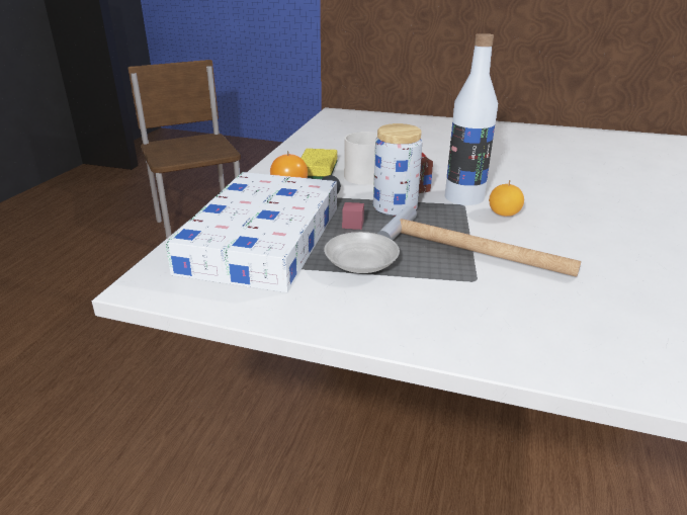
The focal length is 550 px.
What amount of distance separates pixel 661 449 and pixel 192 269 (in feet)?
5.345

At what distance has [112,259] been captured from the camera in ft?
8.859

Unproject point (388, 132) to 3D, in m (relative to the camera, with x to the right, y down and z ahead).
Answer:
(0.077, -0.218, 0.946)

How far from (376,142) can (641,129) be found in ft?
2.869

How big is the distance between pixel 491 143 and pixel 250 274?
1.692ft

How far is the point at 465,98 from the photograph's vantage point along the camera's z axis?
964mm

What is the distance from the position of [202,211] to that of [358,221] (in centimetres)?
26.5

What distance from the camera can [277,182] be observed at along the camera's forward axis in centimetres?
99.1

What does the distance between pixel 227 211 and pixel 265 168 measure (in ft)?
1.158

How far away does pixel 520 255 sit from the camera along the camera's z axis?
2.784 feet

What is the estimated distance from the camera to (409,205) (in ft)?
3.262

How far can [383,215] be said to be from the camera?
101.0 centimetres

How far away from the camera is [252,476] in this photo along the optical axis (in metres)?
1.627

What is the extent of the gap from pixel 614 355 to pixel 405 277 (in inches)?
11.52

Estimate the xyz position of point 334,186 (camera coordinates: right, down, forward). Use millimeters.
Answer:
(-17, -128, 986)

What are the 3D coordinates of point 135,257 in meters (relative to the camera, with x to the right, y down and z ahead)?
(-1.050, -0.001, 2.719)

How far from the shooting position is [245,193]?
0.947m

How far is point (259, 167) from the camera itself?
1218 millimetres
